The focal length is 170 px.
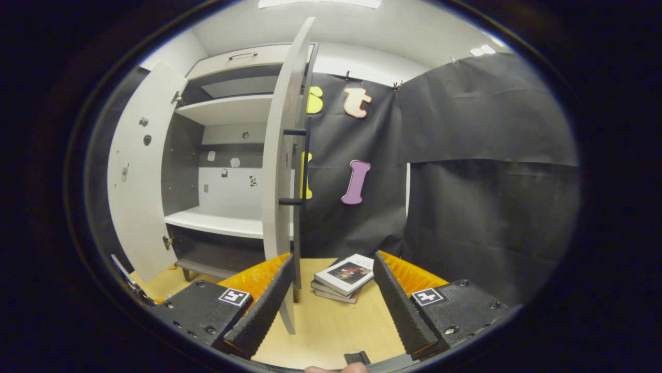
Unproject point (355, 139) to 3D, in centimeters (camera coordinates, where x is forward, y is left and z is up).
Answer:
(93.3, -14.2, 34.4)

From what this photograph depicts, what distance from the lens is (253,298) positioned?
0.228 ft

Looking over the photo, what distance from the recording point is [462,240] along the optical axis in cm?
57.7

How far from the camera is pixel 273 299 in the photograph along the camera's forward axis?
82mm

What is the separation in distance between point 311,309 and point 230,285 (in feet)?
2.010

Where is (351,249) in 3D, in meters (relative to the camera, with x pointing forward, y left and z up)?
(1.009, -0.129, -0.446)

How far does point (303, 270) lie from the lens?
2.457 feet

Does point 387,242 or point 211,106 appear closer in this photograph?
point 211,106

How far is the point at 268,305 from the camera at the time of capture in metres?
0.071

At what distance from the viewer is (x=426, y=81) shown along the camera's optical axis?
64.4cm

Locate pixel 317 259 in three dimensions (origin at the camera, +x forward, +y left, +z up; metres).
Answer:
(0.866, 0.083, -0.451)

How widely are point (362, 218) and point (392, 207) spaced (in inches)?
8.56

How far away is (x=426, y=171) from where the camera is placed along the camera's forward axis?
2.636 feet

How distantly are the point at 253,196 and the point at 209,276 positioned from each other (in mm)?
451

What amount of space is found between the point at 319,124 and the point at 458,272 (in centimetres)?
122.6

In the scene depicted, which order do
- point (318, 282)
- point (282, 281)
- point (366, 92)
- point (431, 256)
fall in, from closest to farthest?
1. point (282, 281)
2. point (318, 282)
3. point (431, 256)
4. point (366, 92)

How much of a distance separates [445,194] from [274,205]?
0.826 m

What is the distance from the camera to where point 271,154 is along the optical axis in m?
0.162

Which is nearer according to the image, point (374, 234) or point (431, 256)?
point (431, 256)

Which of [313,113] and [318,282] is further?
[313,113]

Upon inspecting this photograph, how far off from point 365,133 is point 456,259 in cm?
96.6

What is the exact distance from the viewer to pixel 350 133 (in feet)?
3.056

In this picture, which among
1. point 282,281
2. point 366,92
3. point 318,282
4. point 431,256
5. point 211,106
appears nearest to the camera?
point 282,281
